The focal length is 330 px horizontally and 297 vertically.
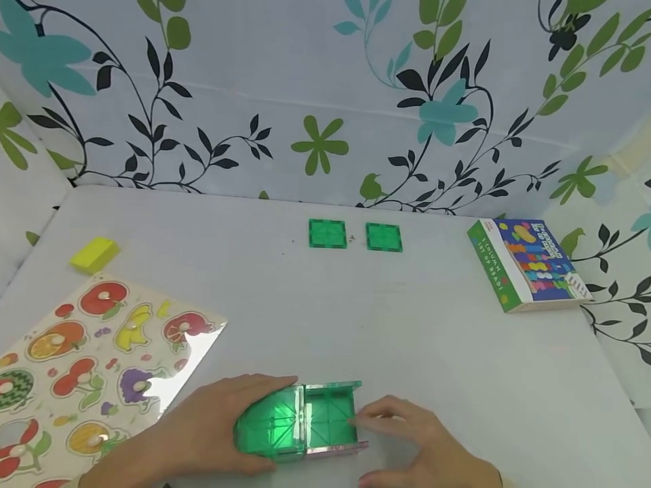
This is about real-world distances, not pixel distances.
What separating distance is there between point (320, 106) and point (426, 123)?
18.7cm

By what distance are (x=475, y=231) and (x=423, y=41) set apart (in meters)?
0.427

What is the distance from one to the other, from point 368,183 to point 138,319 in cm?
47.5

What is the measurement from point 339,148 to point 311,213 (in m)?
0.168

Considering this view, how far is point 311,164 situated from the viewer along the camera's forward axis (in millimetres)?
620

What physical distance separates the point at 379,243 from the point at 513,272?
268mm

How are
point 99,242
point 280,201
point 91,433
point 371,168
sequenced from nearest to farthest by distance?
point 91,433
point 99,242
point 371,168
point 280,201

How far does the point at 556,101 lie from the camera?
20.01 inches

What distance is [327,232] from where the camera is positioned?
0.658 meters

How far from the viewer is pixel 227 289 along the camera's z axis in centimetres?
56.6

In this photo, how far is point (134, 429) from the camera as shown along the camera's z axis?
0.429m

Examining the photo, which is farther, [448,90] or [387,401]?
[448,90]

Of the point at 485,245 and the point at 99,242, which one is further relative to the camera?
the point at 485,245

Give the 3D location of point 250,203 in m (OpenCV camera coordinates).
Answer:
(-0.154, -0.094, 0.696)

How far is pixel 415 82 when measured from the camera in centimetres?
49.2

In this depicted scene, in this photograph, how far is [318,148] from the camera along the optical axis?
0.586 meters

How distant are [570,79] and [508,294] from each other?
41.7cm

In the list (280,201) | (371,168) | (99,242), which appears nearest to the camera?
(99,242)

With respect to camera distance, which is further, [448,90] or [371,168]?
[371,168]

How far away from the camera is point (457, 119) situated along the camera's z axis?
548 mm

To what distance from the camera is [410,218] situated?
28.80 inches

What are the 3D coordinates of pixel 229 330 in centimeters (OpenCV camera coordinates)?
(-14.6, 14.8, 52.3)

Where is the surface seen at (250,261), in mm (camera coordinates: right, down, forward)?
(-134, 35, 606)
